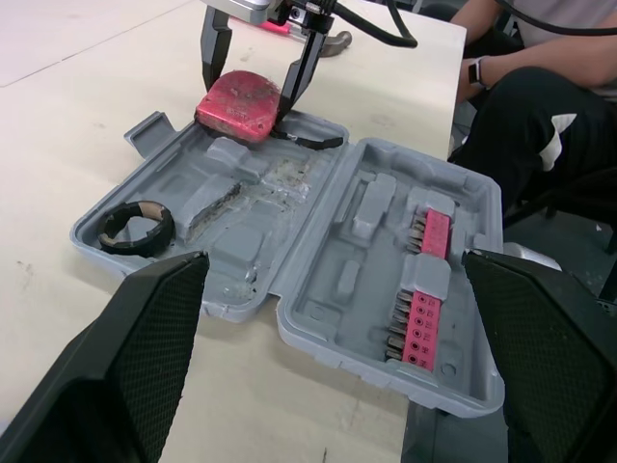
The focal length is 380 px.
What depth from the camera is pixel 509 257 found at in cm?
9.0

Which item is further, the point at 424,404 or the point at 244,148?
the point at 244,148

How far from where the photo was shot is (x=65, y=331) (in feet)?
0.654

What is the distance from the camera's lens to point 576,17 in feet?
2.778

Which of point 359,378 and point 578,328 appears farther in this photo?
point 359,378

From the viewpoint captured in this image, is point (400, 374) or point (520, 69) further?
point (520, 69)

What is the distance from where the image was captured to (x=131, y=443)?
64mm

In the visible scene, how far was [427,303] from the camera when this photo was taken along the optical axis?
22.0 cm

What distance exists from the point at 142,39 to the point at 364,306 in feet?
1.371

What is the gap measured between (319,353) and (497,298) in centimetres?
12.2

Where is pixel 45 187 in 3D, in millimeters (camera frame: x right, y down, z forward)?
(-184, -33, 266)

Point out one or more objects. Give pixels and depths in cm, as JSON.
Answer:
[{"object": "tape measure", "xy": [238, 108], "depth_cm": 30.0}]

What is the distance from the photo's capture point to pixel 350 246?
25.0 cm

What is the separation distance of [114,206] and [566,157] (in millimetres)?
899

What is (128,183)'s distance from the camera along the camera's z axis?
9.82 inches

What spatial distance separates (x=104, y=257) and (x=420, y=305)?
178mm

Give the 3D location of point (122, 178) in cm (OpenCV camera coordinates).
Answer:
(-13.8, -4.1, 28.3)

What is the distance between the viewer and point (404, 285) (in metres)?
0.229
